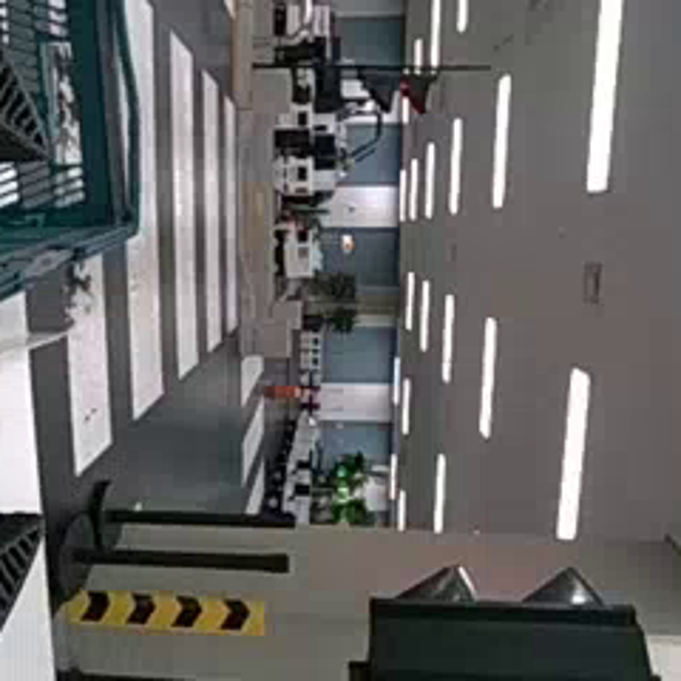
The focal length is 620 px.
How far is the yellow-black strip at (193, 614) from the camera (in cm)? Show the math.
Real size ≈ 81.4 cm
Edge pixels: (63, 607), (265, 618)
Apparent size = √((265 − 63)² + (618 − 607)²) = 202 px
Depth = focal length × real size / apparent size = 620 × 81.4 / 202 = 249.8 cm
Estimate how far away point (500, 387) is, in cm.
596.3
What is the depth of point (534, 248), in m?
5.050
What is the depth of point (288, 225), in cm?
907.6
